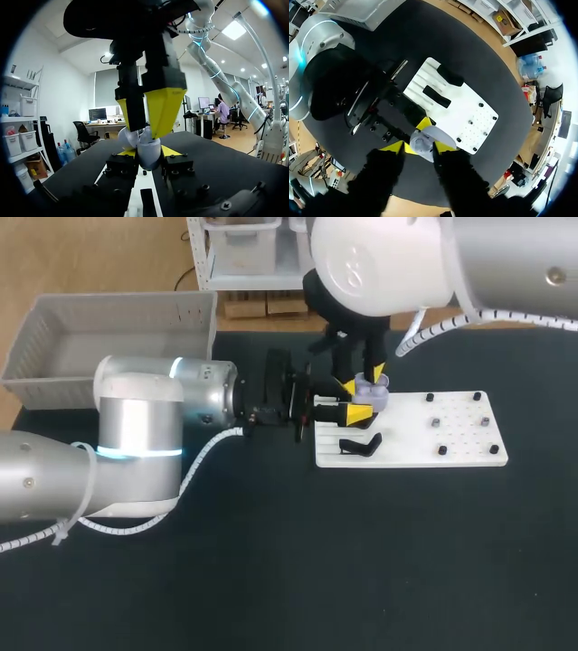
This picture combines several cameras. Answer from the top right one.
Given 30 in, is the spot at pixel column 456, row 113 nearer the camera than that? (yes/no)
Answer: Yes
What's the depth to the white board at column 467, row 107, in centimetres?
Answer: About 28.5 cm
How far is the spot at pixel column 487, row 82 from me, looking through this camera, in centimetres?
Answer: About 29.7 cm
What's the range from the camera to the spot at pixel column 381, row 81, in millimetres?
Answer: About 103 mm
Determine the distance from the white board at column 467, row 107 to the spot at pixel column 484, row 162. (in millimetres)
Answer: About 248 mm
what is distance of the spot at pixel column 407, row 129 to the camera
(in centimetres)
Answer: About 26.5 cm
